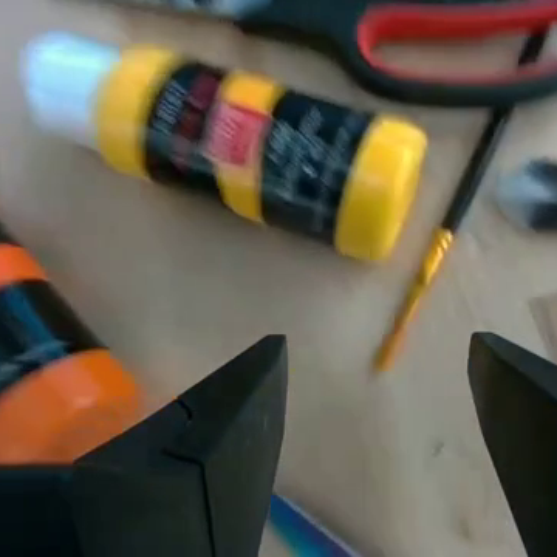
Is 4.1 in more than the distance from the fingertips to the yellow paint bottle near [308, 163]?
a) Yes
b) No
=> a)
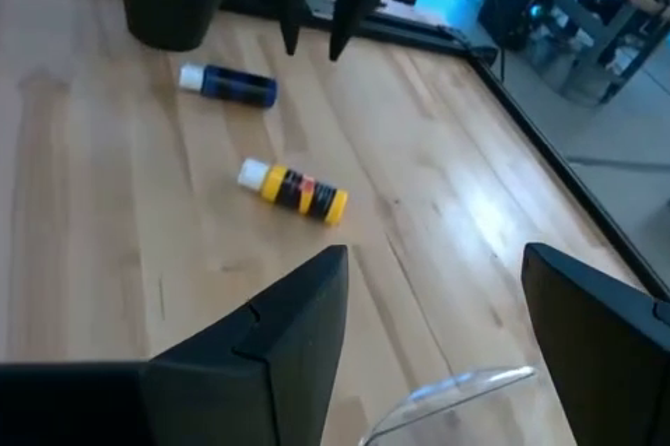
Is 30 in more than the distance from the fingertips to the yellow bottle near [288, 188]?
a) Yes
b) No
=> a)
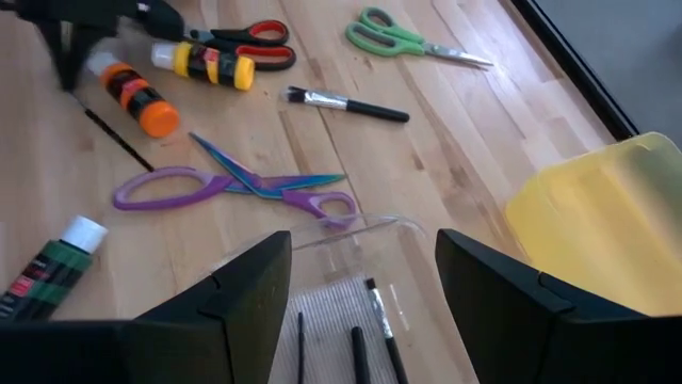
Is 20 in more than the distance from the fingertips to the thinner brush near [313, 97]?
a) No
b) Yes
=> b)
